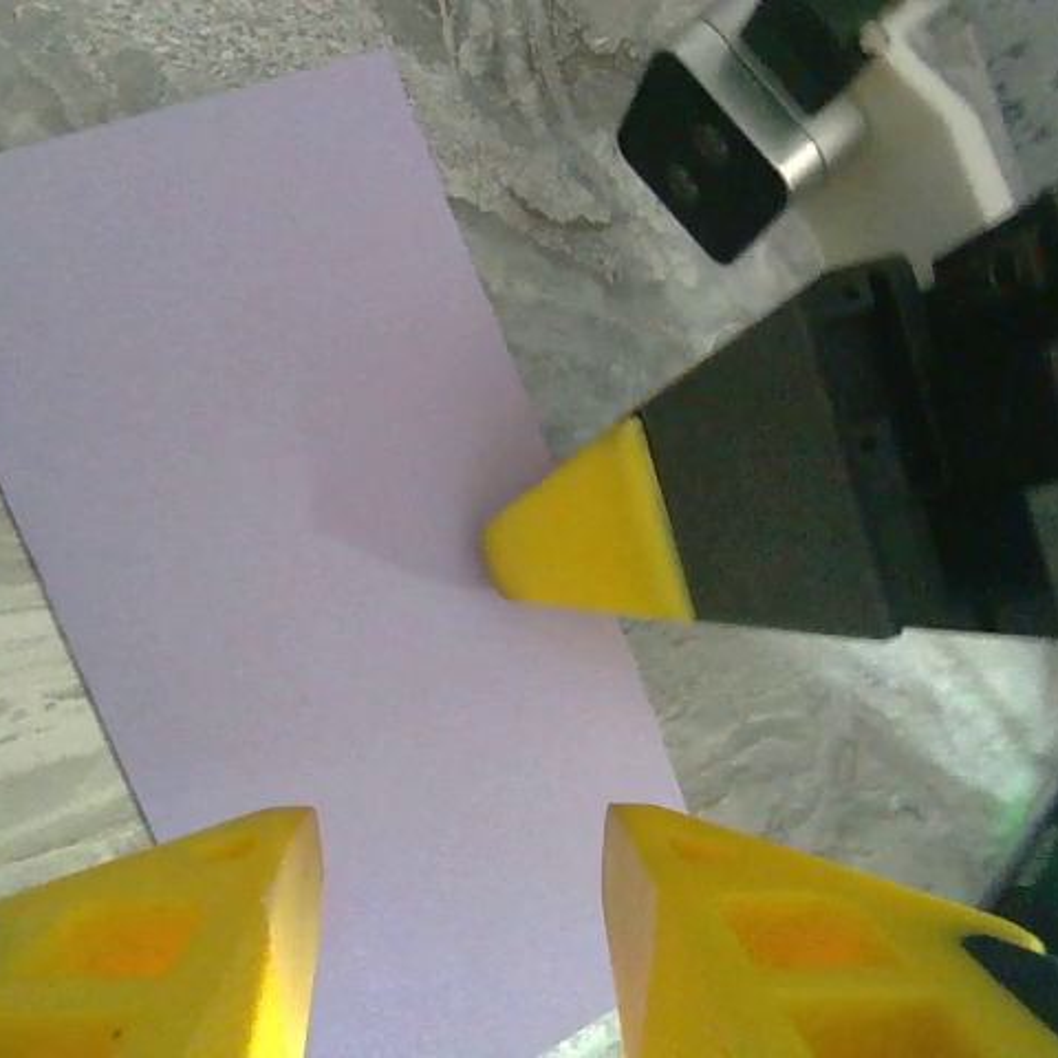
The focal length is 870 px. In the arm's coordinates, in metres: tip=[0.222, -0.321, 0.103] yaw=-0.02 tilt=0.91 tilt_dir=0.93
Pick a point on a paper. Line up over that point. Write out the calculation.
Paper: at (212, 320)
Going straight down, the gripper lands at: (183, 812)
Error right in the picture ≈ -0.002 m
Error up in the picture ≈ 0.099 m
Picture right, in the arm's axes = (cos(yaw), sin(yaw)) = (cos(-0.02), sin(-0.02)) = (1.000, -0.020)
Picture up, in the arm's axes = (-sin(yaw), cos(yaw)) = (0.020, 1.000)
Move = error right · picture right + error up · picture up = -0.002 · (1.000, -0.020) + 0.099 · (0.020, 1.000) = (0.000, 0.099) m
Target = tip + move = (0.222, -0.321) + (0.000, 0.099) = (0.222, -0.222) m
Length of the move = √(0.000² + 0.099²) = 0.099 m
Lined up before the move (within 0.02 m)? 0.099 ≥ 0.02, so no
